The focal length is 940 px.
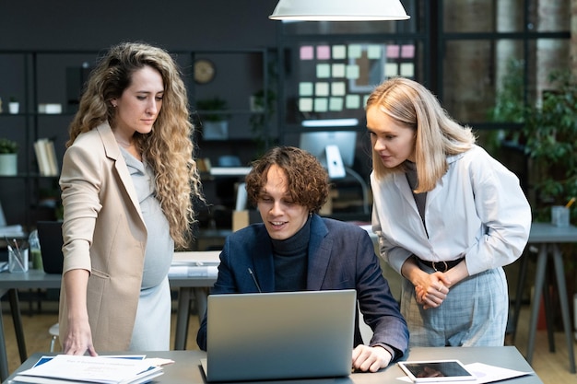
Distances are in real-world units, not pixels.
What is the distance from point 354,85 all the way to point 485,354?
15.2ft

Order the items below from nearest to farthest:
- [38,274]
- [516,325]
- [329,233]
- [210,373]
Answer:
1. [210,373]
2. [329,233]
3. [38,274]
4. [516,325]

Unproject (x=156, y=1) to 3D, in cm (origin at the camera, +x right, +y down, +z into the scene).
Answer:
(-126, -182, 895)

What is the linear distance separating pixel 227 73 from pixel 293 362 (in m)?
7.16

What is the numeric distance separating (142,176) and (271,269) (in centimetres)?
58

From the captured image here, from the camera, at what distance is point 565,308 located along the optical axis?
553 cm

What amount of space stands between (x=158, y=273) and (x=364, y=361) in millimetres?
843

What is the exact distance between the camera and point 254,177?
8.59 feet

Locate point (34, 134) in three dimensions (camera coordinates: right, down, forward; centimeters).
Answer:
(-233, -52, 859)

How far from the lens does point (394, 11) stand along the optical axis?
2.84 meters

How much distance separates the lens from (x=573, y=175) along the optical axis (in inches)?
251

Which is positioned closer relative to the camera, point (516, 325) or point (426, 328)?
point (426, 328)

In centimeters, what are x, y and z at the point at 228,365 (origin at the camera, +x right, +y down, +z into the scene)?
(-15, 42, 228)

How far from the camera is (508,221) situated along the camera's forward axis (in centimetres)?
285

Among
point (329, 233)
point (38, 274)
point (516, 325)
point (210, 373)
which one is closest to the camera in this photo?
point (210, 373)

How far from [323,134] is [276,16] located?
4192 mm

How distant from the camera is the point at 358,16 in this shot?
279 cm

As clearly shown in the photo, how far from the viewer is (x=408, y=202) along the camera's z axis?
115 inches

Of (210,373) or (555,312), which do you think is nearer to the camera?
(210,373)

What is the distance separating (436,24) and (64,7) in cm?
373

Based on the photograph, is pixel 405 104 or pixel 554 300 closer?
pixel 405 104

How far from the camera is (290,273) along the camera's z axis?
2.69 meters

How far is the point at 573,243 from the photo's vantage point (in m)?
6.36
